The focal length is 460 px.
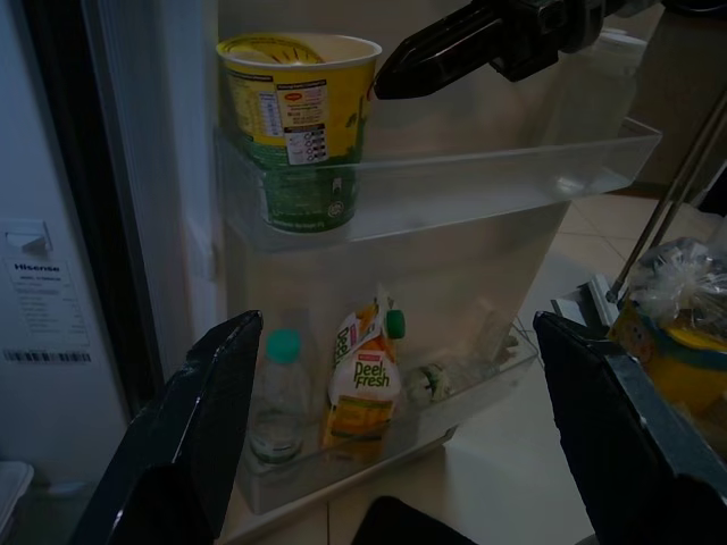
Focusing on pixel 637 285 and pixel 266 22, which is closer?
pixel 266 22

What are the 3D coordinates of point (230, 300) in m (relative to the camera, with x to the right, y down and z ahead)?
(-0.111, 0.019, 0.364)

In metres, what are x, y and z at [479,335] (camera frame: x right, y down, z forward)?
(0.165, 0.089, 0.693)

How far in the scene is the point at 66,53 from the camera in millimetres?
260

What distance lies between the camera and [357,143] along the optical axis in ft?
0.896

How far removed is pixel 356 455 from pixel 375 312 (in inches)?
7.19

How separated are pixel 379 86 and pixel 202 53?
0.100 metres

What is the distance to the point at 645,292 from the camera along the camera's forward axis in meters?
0.969

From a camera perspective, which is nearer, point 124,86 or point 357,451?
point 124,86

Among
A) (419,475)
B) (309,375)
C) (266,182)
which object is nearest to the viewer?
(266,182)

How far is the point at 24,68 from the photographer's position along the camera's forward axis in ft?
0.858

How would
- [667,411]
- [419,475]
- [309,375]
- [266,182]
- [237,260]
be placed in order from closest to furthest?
[667,411]
[266,182]
[237,260]
[309,375]
[419,475]

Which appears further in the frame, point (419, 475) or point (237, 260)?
point (419, 475)

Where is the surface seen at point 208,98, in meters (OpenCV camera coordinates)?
(-0.093, -0.103, 0.262)

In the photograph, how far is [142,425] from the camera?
0.228ft

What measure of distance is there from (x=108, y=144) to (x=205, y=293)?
0.122 m

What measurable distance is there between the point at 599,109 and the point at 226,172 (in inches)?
13.43

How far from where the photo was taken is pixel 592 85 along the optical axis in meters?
0.411

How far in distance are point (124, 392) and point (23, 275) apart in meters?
0.144

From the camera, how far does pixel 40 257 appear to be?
330 mm

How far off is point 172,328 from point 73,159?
155 mm

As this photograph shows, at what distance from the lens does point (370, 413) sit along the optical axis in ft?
1.571

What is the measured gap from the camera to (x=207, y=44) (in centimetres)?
24.7
